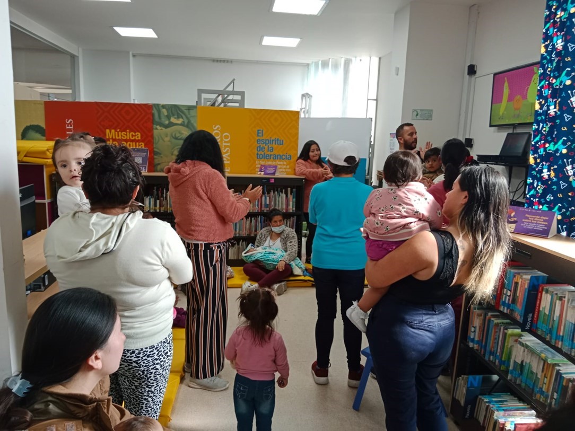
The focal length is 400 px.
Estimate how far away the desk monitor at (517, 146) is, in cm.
387.5
